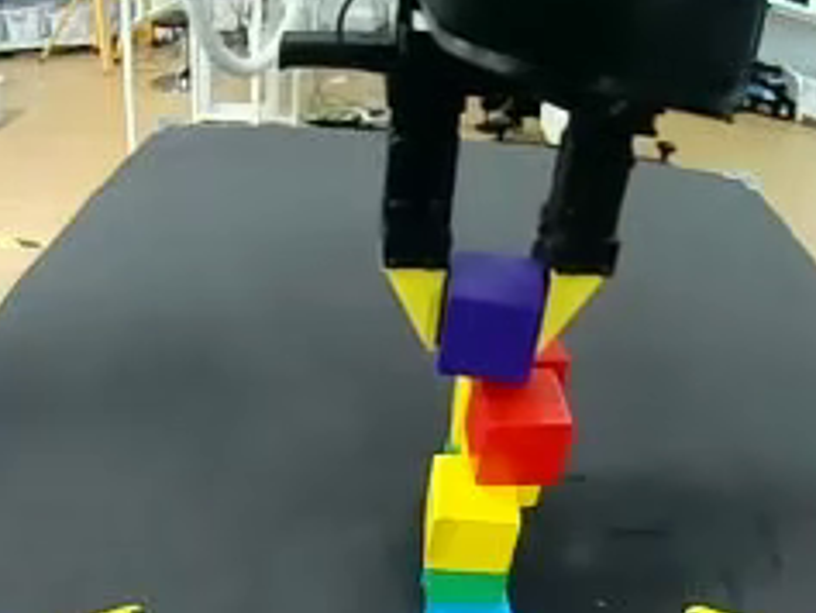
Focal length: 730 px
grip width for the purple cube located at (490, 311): 1.2 in.
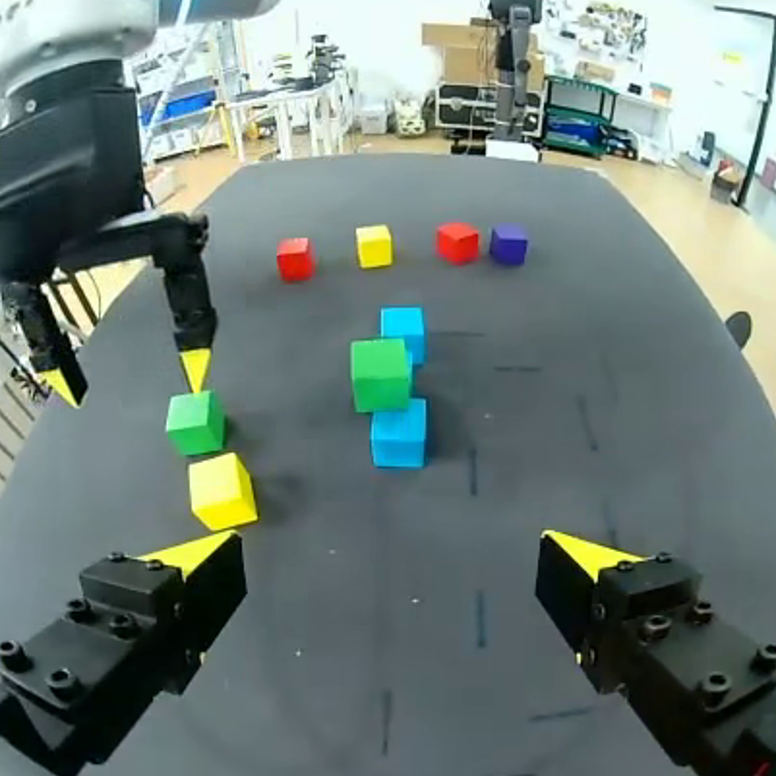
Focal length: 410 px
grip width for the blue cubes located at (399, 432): 1.2 in.
